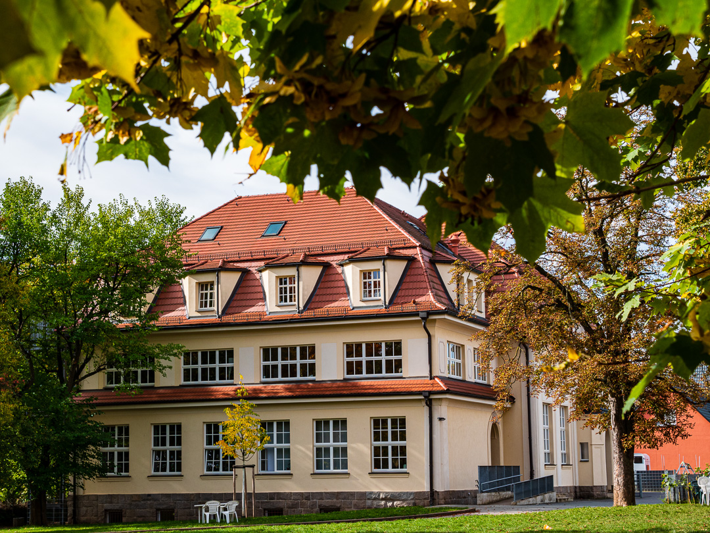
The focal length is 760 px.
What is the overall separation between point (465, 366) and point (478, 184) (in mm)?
29769

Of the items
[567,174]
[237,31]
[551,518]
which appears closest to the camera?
[567,174]

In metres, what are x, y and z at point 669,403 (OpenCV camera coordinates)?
(8.83, 3.85, 21.36)

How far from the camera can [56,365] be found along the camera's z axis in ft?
100

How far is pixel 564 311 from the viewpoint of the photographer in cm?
2212

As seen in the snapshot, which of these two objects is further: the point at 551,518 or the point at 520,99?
the point at 551,518

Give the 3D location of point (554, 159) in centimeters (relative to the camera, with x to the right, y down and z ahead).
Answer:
(47, -25, 181)

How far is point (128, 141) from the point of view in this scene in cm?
218

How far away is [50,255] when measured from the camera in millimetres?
27828

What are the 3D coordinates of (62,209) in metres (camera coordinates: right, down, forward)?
(-11.03, -2.15, 28.70)

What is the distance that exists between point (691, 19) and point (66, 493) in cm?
3057

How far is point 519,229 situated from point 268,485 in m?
28.1

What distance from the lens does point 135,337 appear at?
2961cm

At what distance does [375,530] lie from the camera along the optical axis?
53.7 ft

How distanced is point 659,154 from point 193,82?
300 centimetres

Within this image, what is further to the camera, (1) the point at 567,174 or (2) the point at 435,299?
(2) the point at 435,299

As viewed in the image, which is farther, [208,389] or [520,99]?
[208,389]

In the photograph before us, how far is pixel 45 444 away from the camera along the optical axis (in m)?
26.6

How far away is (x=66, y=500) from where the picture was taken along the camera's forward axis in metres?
31.0

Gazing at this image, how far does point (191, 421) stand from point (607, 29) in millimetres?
30376

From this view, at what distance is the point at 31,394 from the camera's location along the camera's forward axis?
27.0 metres

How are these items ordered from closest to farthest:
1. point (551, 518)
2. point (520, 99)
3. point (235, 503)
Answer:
point (520, 99), point (551, 518), point (235, 503)

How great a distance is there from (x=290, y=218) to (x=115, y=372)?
10.1m
